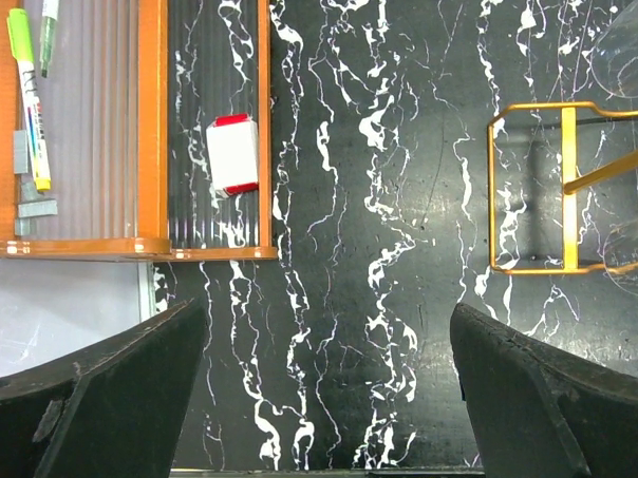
TCP approach distance the pen @ (17, 21) = 25.3 centimetres
the pen @ (17, 21) side-to-side offset from the jaws = left: 23.7 centimetres
